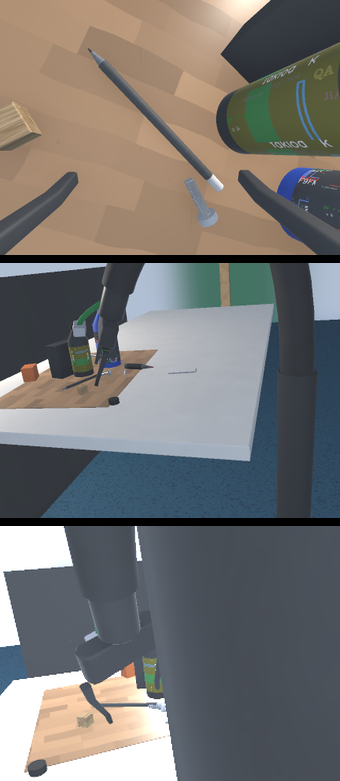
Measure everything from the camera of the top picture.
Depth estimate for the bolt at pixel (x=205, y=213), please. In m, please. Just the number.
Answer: 0.142
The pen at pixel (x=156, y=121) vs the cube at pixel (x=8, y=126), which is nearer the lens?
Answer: cube
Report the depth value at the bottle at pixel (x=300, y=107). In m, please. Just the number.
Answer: 0.099
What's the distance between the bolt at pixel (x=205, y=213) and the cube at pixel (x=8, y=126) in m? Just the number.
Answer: 0.139
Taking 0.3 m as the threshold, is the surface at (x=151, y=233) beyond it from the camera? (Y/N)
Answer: N
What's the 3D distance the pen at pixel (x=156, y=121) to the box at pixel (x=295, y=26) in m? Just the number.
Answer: 0.107
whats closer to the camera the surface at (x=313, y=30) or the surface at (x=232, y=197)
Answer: surface at (x=313, y=30)
